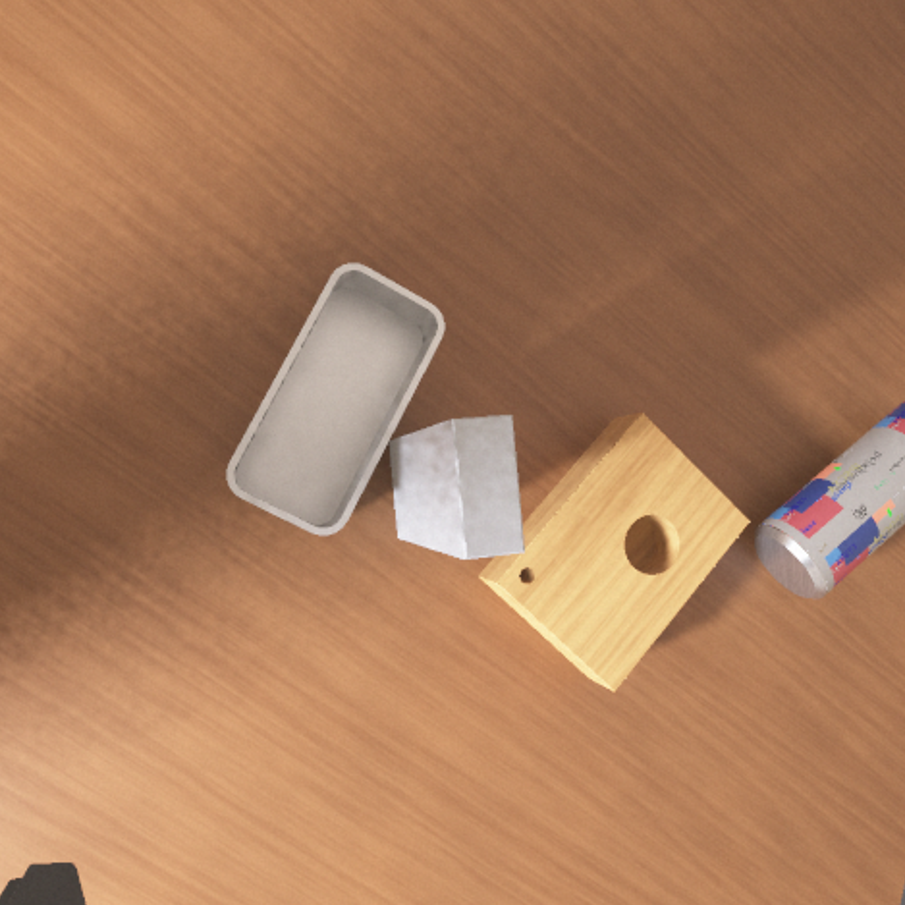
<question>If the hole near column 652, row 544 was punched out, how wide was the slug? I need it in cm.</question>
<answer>3.2</answer>
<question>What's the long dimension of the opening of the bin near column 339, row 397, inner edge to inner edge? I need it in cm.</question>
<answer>12.1</answer>
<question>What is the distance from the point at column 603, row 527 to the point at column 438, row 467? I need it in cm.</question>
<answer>14.1</answer>
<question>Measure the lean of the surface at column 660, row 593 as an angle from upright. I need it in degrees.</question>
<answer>90</answer>
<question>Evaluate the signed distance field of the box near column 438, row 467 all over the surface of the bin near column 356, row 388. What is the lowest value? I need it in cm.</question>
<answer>0.5</answer>
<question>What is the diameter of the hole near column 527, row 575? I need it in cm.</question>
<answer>0.8</answer>
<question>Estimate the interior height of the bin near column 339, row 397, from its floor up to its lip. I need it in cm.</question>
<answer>4.0</answer>
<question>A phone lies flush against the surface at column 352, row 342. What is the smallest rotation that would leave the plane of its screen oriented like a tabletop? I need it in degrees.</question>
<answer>0</answer>
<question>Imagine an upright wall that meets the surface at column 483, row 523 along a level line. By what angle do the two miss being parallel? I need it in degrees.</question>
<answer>90</answer>
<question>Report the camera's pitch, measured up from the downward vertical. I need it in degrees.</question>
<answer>13</answer>
